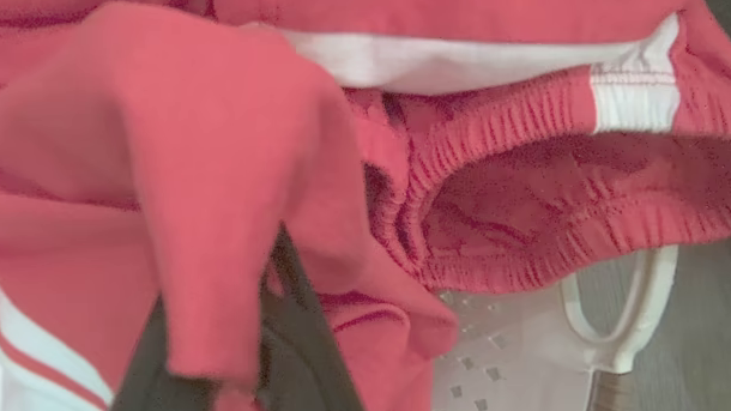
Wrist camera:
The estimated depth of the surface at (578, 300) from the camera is 238 mm.
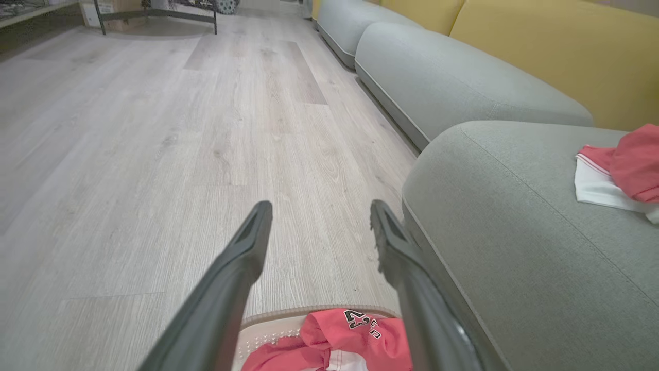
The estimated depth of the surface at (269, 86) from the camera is 1317 mm.
